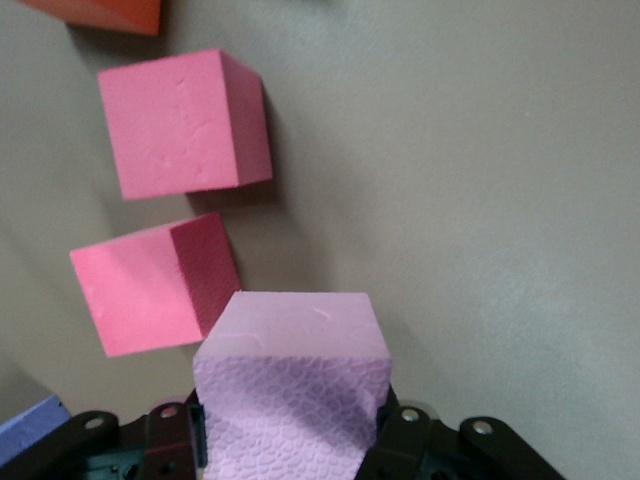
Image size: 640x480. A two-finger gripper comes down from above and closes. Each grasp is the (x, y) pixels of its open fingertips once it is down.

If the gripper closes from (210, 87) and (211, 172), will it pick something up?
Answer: No

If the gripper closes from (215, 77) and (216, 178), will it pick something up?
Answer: No

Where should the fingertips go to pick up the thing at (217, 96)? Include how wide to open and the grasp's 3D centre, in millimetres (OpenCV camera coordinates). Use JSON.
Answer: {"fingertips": [[191, 49], [206, 208]], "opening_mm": 82, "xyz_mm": [-66, -60, 205]}

